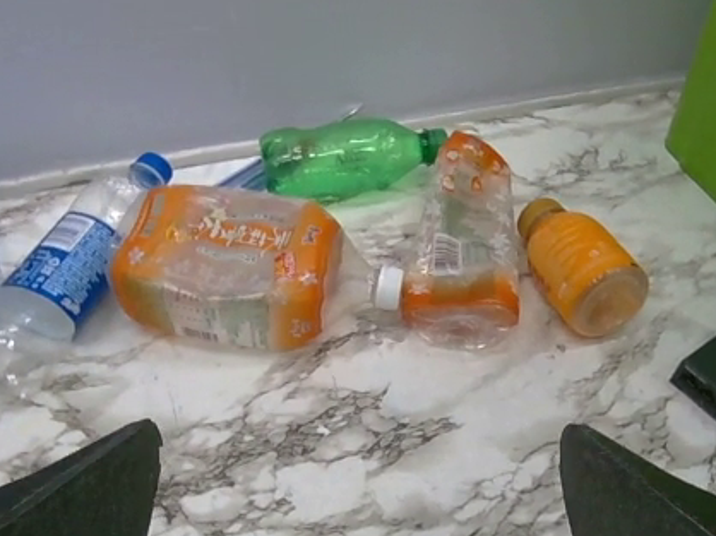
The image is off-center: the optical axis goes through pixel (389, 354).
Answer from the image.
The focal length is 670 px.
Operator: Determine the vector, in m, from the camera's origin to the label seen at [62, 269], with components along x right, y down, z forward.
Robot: (-0.224, -0.058, 0.457)
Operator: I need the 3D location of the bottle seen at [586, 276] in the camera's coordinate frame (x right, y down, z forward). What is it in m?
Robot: (0.135, -0.053, 0.459)
